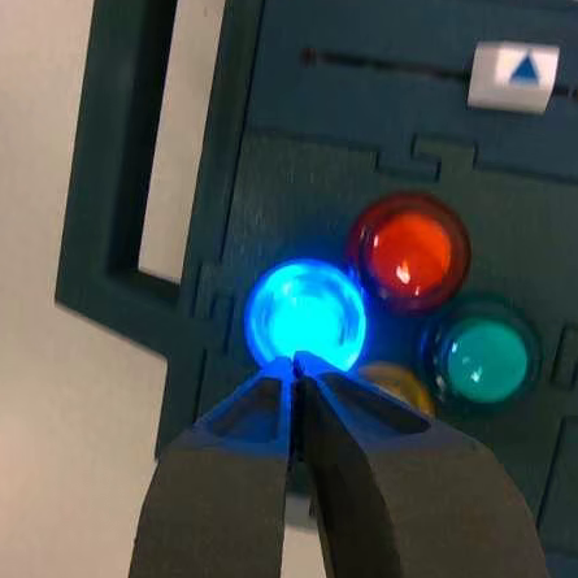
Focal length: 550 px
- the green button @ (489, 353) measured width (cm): 2
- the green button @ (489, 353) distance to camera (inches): 5
